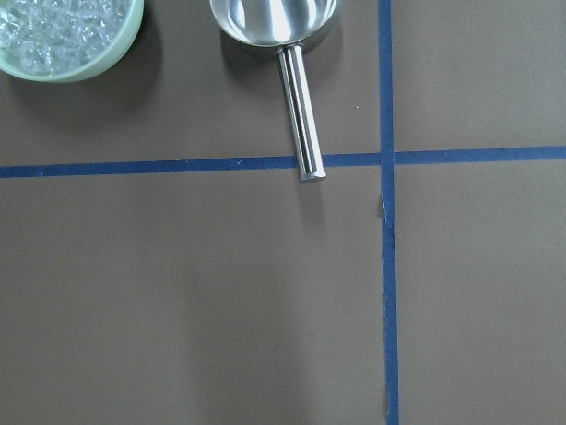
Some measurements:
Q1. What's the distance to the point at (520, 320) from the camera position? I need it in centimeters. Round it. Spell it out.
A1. thirty-three centimetres

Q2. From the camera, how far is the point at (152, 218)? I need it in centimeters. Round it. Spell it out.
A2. thirty-five centimetres

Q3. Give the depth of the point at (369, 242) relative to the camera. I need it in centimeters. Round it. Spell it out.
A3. thirty-four centimetres

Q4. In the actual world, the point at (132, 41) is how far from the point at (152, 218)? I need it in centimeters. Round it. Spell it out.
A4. fourteen centimetres

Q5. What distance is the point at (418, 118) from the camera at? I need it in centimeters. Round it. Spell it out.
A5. thirty-three centimetres

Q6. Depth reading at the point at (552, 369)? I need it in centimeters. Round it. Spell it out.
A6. thirty-three centimetres

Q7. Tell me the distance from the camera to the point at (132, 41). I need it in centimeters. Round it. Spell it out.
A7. thirty-two centimetres

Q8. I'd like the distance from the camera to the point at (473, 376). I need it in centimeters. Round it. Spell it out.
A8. thirty-three centimetres

